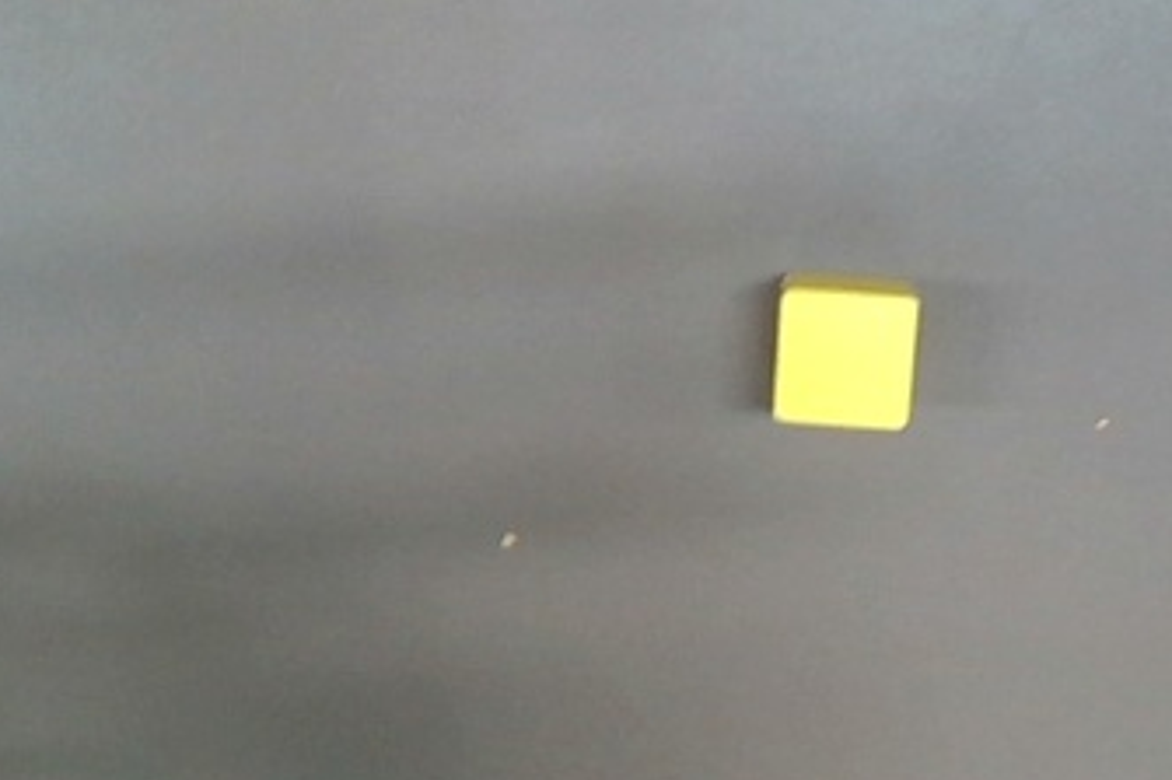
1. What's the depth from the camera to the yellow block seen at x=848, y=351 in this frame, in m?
0.496 m or so.
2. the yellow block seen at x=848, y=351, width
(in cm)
5.1 cm wide.
